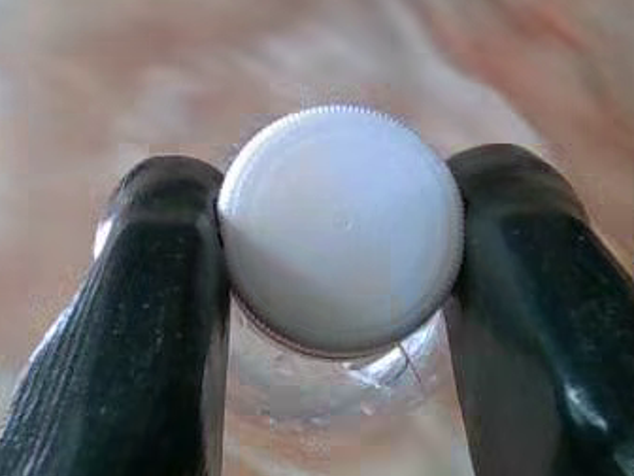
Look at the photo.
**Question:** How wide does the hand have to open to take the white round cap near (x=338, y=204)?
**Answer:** ~2.7 cm

